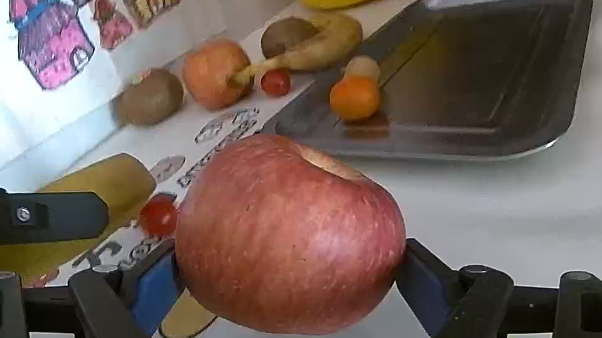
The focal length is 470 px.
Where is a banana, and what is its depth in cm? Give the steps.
Pixel: (340, 34)
Endpoints: (231, 81), (360, 24)
Size in the image = √((360 - 231)² + (81 - 24)²) = 141 px
Physical size ≈ 12.8 cm
Distance from the camera = focal length × physical size / size in the image = 470 × 12.8 / 141 = 42.7 cm
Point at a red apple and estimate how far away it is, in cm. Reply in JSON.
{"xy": [287, 241], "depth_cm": 10.4}
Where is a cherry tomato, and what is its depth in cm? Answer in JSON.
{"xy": [159, 218], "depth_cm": 26.8}
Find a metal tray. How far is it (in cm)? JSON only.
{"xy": [479, 66], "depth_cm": 32.0}
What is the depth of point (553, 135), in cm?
19.8
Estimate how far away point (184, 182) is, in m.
0.33
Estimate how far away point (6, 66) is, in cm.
37.3
